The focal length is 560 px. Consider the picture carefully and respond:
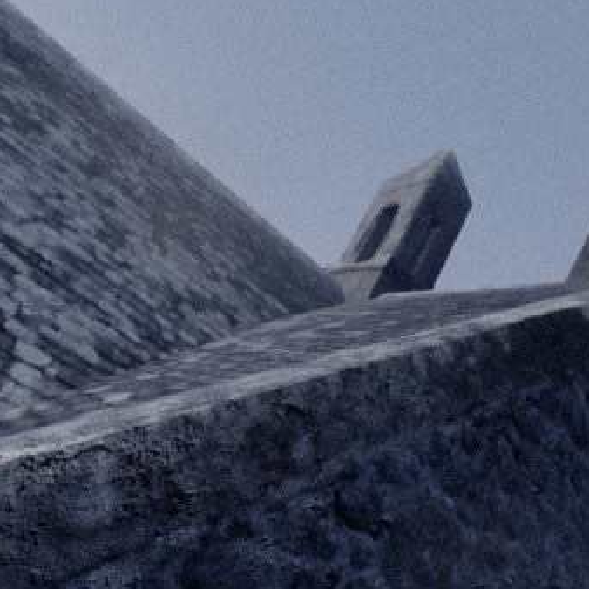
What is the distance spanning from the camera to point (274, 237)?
931 cm

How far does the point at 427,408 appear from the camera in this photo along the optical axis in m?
2.22

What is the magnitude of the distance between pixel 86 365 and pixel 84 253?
1299mm

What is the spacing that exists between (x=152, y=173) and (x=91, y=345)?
11.9ft

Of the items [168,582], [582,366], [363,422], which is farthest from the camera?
[582,366]

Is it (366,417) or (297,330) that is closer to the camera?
(366,417)

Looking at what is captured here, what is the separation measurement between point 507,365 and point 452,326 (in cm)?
34

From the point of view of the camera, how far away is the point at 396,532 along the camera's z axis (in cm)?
211

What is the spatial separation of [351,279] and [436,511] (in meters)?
8.01

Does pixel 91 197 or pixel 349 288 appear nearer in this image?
pixel 91 197

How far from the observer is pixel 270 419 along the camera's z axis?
1887mm

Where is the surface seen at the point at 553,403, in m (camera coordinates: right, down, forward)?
(1.32, 0.56, 2.73)

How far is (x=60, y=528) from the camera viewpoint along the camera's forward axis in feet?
4.88

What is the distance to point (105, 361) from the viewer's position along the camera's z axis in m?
4.48

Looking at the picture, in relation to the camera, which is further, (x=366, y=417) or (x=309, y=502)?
(x=366, y=417)

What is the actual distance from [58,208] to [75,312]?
1288mm

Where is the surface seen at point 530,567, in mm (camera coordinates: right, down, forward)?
(1143, 1313, 2601)

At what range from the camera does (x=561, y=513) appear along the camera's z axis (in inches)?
109

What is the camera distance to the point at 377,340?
13.2 feet

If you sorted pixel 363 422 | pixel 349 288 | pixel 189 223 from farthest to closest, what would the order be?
pixel 349 288 → pixel 189 223 → pixel 363 422

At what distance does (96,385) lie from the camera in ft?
13.3

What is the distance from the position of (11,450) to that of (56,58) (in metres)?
7.62

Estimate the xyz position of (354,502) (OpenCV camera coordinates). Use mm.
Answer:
(224, 749, 2001)
